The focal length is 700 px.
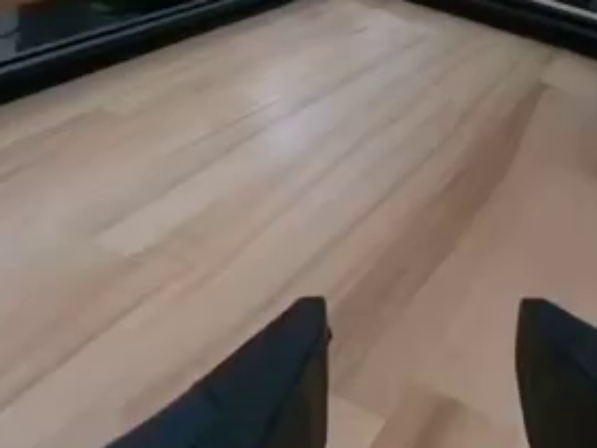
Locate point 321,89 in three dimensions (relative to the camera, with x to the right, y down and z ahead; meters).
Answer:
(0.018, -0.100, 0.521)

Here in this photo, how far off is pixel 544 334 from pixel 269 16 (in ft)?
1.952

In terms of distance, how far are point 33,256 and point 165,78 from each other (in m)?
0.212

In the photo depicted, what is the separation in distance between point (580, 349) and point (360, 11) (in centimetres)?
65.4

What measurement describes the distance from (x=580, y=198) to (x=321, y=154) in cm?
16.6

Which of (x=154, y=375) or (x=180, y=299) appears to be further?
(x=180, y=299)

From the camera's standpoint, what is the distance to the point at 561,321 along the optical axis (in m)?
0.094

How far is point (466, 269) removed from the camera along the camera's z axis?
1.152 feet

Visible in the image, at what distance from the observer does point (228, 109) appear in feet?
1.553

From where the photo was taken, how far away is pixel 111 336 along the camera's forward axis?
28.9cm

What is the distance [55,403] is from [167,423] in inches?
8.20

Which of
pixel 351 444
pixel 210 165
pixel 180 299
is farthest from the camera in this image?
pixel 210 165

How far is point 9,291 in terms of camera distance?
1.001ft

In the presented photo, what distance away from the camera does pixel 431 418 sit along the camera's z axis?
26.7cm

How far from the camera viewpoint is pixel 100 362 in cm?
27.6

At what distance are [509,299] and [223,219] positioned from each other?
14.9cm

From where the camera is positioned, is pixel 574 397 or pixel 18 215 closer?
pixel 574 397

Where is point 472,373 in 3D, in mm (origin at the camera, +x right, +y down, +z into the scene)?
(73, 63, 289)

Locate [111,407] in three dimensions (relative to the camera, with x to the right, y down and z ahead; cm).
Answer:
(-6.6, 6.5, 25.9)

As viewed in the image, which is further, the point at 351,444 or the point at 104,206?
the point at 104,206

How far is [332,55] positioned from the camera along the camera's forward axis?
585 mm

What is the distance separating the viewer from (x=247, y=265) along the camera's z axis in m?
0.335

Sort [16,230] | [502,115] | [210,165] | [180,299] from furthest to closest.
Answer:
[502,115] → [210,165] → [16,230] → [180,299]
